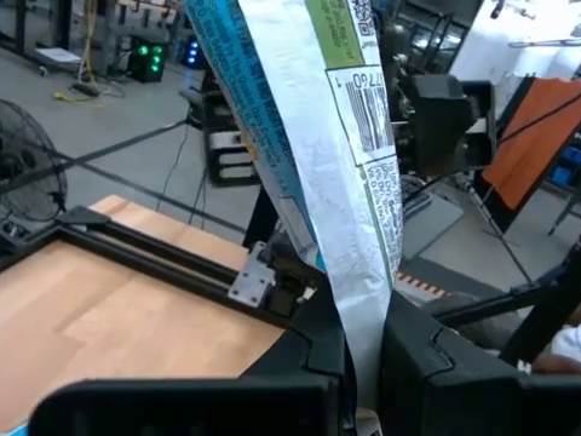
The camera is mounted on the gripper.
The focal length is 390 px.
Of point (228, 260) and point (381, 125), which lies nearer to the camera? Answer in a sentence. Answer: That would be point (381, 125).
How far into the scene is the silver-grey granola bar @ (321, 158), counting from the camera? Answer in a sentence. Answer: It's about 75 mm away.
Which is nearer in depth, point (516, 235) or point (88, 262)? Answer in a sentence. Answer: Point (88, 262) sits closer.
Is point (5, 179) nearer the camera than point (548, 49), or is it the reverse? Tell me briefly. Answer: Going with point (5, 179).
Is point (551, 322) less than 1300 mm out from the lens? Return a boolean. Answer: true
